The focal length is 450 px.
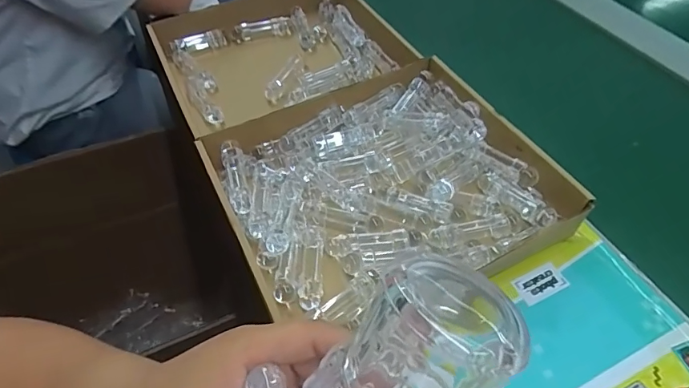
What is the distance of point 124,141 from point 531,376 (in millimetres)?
707

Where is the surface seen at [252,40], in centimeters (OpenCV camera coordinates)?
(-14.1, -23.6, 68.8)

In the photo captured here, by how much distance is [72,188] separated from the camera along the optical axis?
31.46 inches

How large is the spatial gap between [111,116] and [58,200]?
177 mm

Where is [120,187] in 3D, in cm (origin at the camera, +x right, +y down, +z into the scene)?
(-41.2, -1.3, 82.4)

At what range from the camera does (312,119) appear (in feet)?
1.726

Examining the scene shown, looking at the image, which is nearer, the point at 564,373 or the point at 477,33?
the point at 564,373

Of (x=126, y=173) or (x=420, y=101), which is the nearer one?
(x=420, y=101)

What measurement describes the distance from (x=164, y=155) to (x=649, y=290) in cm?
73.8

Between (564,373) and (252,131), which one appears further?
(252,131)

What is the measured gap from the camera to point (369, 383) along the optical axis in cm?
15.8

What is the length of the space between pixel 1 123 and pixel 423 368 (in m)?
0.885

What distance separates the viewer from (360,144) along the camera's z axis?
1.687 feet

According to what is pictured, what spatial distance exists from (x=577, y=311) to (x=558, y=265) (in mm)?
46

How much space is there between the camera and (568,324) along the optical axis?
410 mm

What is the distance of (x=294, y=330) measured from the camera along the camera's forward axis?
0.221 m

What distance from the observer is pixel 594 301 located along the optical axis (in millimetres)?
420

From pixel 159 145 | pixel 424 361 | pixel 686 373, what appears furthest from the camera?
pixel 159 145

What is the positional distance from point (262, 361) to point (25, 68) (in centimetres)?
74.0

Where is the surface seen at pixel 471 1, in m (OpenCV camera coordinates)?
(0.320, -0.486, 1.128)

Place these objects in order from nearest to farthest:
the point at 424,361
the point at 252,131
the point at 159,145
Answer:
the point at 424,361 < the point at 252,131 < the point at 159,145

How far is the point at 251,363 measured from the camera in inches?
8.47

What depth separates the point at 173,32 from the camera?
0.644 metres
